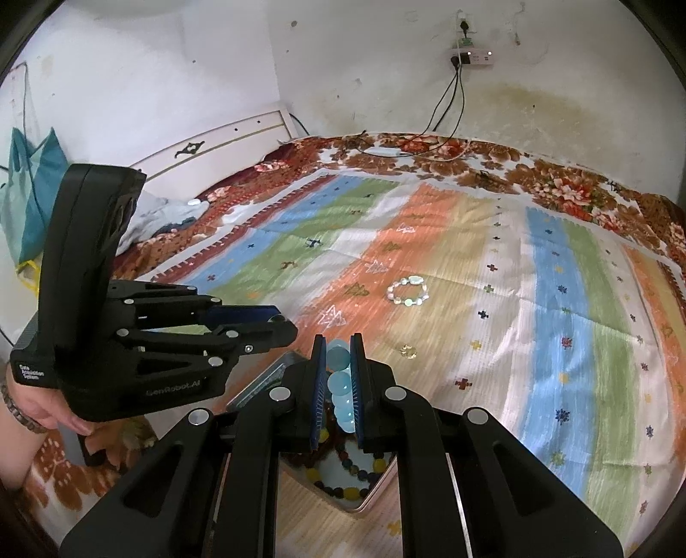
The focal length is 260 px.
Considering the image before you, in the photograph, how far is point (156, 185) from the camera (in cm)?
76.1

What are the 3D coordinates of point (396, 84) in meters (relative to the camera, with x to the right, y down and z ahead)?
(0.230, -0.835, 0.872)

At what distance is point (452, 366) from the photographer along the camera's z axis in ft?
0.92

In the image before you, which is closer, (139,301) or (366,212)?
(139,301)

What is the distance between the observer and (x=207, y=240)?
602mm

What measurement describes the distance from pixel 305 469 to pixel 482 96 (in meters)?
1.18

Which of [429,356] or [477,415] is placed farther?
[429,356]

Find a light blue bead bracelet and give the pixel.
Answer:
(341, 384)

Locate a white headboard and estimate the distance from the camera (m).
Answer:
[223, 146], 0.960 m

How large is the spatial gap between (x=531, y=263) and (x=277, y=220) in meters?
0.57

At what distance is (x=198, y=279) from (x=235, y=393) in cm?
29.4

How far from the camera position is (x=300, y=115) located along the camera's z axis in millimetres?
1197

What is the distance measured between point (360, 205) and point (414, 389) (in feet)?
1.60

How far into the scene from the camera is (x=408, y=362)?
0.29m

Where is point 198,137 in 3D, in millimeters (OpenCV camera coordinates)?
(-600, -604, 864)

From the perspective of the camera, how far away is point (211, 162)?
93.0 cm

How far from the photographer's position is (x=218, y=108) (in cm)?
89.7

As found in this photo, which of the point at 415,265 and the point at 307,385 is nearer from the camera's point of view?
the point at 307,385

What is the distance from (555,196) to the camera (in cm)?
59.4
